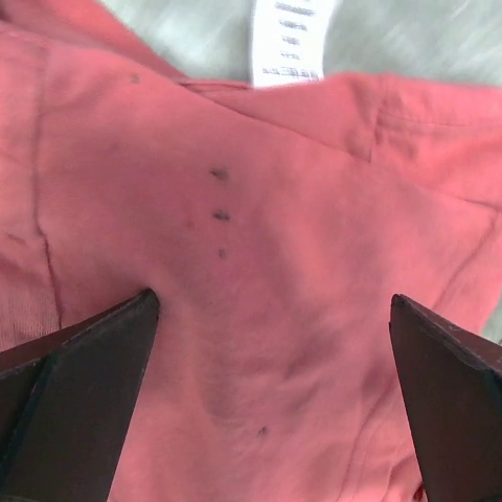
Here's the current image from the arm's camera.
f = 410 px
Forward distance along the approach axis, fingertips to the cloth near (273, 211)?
23 mm
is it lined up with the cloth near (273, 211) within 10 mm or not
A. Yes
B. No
B. No
